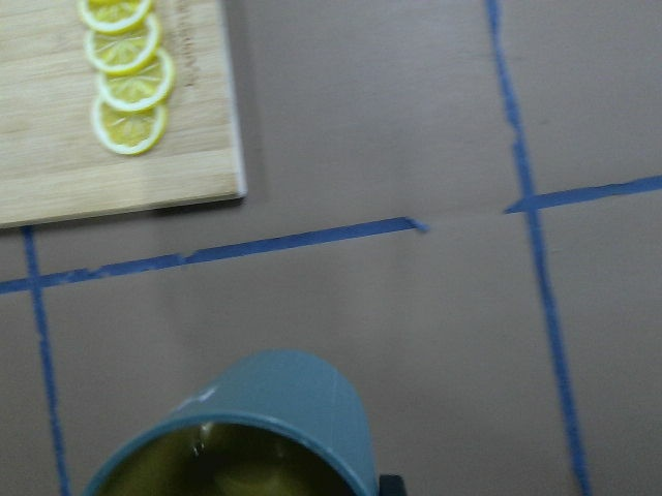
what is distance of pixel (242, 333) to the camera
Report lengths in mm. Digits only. 373
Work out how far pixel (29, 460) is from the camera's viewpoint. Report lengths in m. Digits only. 0.390
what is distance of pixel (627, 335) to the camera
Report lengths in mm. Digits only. 342
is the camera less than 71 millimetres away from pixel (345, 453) no
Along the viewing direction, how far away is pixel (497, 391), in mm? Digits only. 351
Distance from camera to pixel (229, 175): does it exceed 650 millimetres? no
